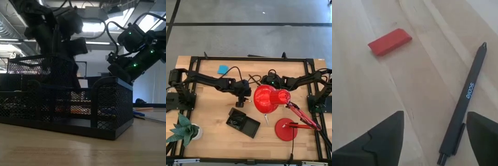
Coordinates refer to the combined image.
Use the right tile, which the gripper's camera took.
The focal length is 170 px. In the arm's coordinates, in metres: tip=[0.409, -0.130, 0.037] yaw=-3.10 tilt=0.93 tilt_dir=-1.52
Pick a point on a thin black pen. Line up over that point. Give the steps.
Thin black pen: at (464, 103)
Spot straight below the gripper: (434, 142)
Offset right in the picture ~ 0.028 m
Offset up in the picture ~ 0.033 m
Picture right, in the arm's axes = (cos(yaw), sin(yaw)) = (cos(-3.10), sin(-3.10)) = (-0.999, -0.042)
Picture up, in the arm's axes = (-sin(yaw), cos(yaw)) = (0.042, -0.999)
Move = offset right * picture right + offset up * picture up = 0.028 * (-0.999, -0.042) + 0.033 * (0.042, -0.999) = (-0.027, -0.034) m
New position = tip + move = (0.409, -0.130) + (-0.027, -0.034) = (0.382, -0.164) m
Distance to move = sqrt((-0.027)**2 + (-0.034)**2) = 0.043 m
Lined up to begin with (within 0.02 m)? 0.043 >= 0.02, so no
